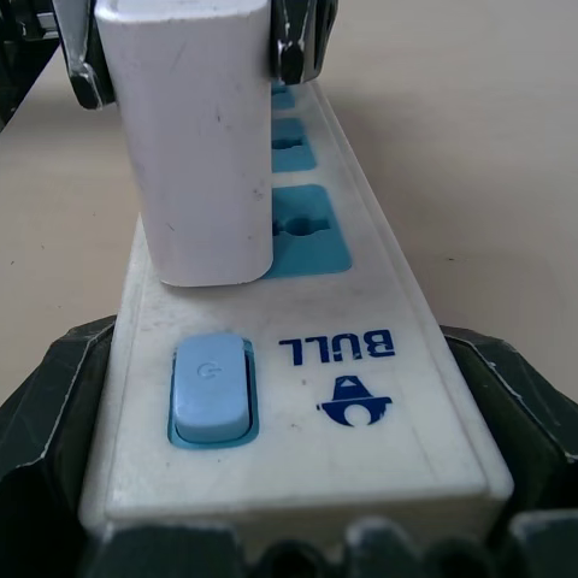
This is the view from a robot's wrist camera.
how wide the blue end switch @ (207,384) is? Reply in plain English. Answer: For the blue end switch @ (207,384), the width is 1.3 centimeters.
Where along the depth axis is the white charger @ (195,145), counting from the camera? Reply in plain English. Answer: Along the camera's viewing axis, the white charger @ (195,145) is 7.2 centimeters out.
I want to know how far the blue end switch @ (207,384) is from the white charger @ (195,145). Reply in plain English. Answer: The real-world distance between the blue end switch @ (207,384) and the white charger @ (195,145) is approximately 3.6 centimeters.
